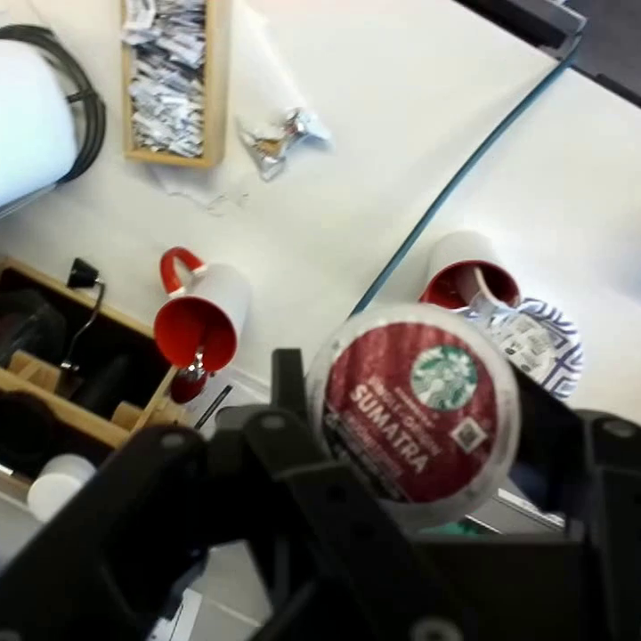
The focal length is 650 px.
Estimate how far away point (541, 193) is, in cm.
65.5
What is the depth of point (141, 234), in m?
0.753
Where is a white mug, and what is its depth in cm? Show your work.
Pixel: (198, 321)
Endpoints: (164, 304), (245, 317)
Size in the image = √((245 − 164)² + (317 − 304)²) = 82 px
Actual size ≈ 8.5 cm
Distance = focal length × actual size ÷ size in the image = 650 × 8.5 ÷ 82 = 67.4 cm
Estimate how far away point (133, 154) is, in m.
0.655
